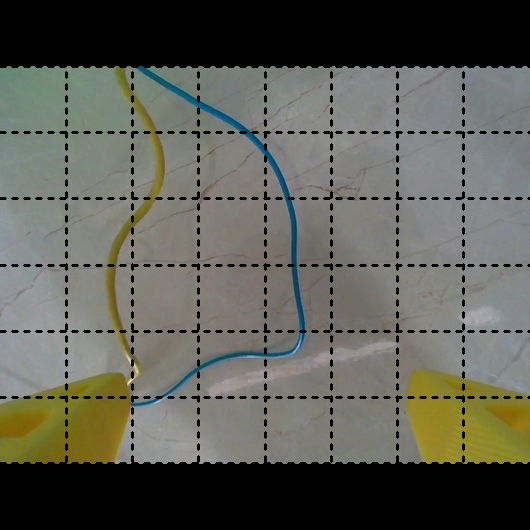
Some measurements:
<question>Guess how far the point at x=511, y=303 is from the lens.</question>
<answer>about 4.2 inches</answer>
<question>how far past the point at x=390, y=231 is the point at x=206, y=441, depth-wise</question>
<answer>about 1.7 inches</answer>
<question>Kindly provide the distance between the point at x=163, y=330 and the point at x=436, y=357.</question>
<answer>about 4.3 inches</answer>
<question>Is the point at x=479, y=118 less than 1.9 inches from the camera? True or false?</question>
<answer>false</answer>
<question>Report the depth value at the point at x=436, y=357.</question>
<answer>about 4.6 inches</answer>
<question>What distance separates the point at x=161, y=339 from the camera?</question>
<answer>about 5.8 inches</answer>
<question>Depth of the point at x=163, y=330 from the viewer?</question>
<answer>about 5.7 inches</answer>
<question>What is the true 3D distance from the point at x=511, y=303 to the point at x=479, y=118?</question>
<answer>about 2.3 inches</answer>
